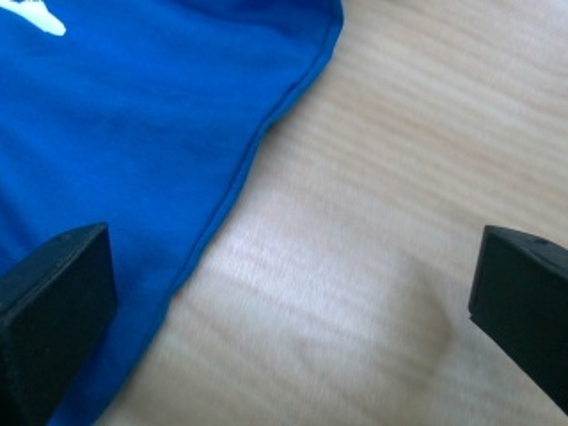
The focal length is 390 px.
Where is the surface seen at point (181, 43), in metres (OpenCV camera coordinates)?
(-0.035, -0.057, 0.128)

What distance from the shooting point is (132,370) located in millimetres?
96

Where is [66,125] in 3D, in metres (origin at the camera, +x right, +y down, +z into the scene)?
(-0.058, -0.024, 0.099)

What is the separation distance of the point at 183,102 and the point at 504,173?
0.106 meters

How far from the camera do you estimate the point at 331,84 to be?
0.431 feet

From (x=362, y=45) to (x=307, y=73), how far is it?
2.5 centimetres

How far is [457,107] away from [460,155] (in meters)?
0.019

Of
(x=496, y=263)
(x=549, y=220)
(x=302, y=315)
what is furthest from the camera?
(x=549, y=220)

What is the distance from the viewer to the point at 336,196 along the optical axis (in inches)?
4.67

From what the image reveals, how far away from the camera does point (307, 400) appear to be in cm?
10.0

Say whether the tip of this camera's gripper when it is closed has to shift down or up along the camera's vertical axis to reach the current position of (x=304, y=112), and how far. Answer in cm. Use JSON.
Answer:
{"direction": "up", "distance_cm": 4.1}

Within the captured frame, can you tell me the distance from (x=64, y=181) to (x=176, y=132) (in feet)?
0.115

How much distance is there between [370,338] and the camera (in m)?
0.107

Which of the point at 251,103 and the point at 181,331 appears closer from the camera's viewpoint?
the point at 181,331

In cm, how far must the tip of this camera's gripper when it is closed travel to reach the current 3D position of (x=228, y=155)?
3.2

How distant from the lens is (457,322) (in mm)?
111

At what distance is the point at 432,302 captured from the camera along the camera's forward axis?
112 millimetres

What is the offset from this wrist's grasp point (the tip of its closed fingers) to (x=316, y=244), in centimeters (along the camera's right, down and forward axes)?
(0.9, 0.0, 0.0)

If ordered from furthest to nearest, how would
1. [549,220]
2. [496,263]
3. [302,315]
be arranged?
[549,220]
[302,315]
[496,263]

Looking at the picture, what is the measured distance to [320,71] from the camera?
13.2 centimetres

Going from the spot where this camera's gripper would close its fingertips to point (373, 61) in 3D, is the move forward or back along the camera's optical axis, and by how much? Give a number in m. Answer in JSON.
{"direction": "forward", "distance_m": 0.025}

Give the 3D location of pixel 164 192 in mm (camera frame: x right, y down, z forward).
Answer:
(-35, -6, 111)

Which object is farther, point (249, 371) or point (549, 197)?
point (549, 197)

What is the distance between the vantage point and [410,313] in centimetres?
11.0

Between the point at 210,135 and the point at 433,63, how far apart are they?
0.085 meters

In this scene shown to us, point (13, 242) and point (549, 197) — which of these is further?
point (549, 197)

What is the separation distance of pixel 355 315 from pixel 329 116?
6.3 cm
